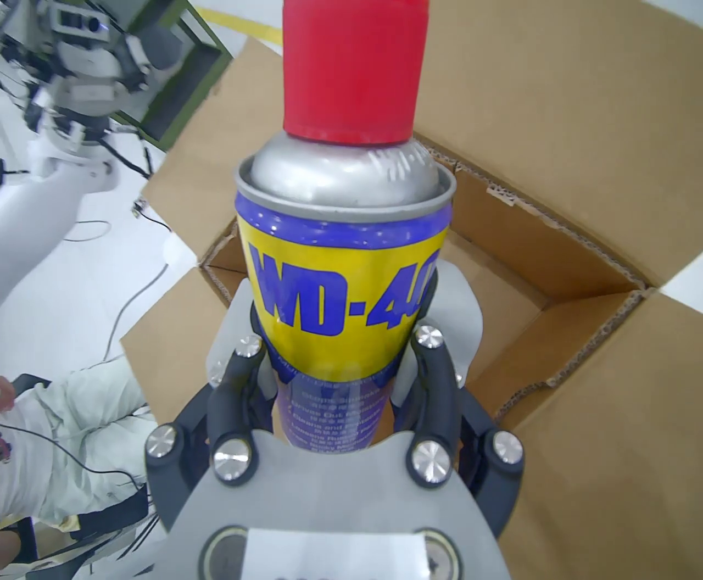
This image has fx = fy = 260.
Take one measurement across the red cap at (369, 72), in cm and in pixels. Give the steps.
True span ≈ 3.1 cm
Edges: (284, 72), (419, 72)
Apparent span = 419 - 284 = 135 px
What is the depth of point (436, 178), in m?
0.072
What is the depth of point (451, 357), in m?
0.081
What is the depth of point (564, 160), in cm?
15.5
